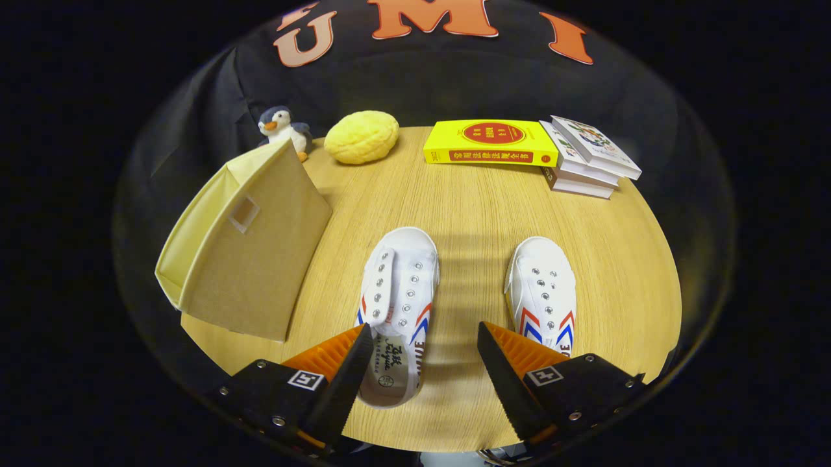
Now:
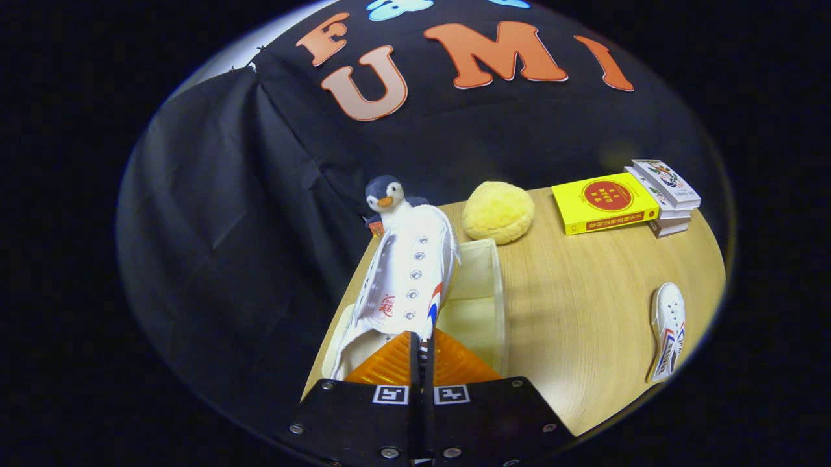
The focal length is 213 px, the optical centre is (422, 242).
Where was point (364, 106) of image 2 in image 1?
[296, 55]
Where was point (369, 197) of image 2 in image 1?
[259, 123]
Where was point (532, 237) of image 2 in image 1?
[390, 161]
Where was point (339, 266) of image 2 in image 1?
hidden
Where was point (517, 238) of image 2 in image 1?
[372, 159]
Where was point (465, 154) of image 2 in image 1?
[366, 92]
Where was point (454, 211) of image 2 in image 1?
hidden
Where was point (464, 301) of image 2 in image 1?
hidden
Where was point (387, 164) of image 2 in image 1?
[301, 101]
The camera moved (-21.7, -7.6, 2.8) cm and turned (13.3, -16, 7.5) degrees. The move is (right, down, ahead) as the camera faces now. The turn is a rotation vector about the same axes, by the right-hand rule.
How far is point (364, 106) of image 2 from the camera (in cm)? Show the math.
Match in image 1: (296, 55)
Lens distortion: too large to triangulate
Depth ≈ 56.4 cm
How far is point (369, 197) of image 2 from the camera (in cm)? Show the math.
Match in image 1: (259, 123)
Lens distortion: too large to triangulate
Depth ≈ 49.7 cm
